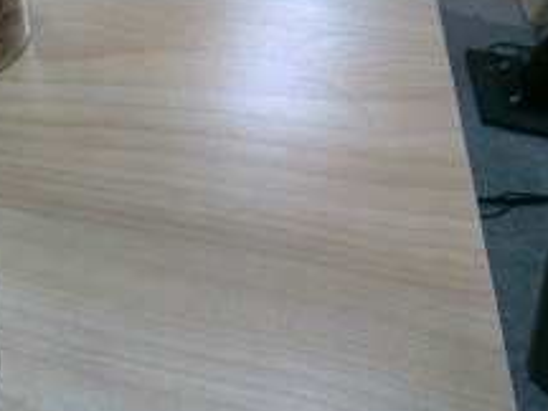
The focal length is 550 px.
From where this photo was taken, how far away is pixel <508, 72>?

approx. 146.5 cm

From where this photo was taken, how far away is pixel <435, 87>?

approx. 20.2 cm

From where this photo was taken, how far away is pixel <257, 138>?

approx. 16.7 cm

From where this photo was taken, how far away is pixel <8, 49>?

approx. 16.4 cm

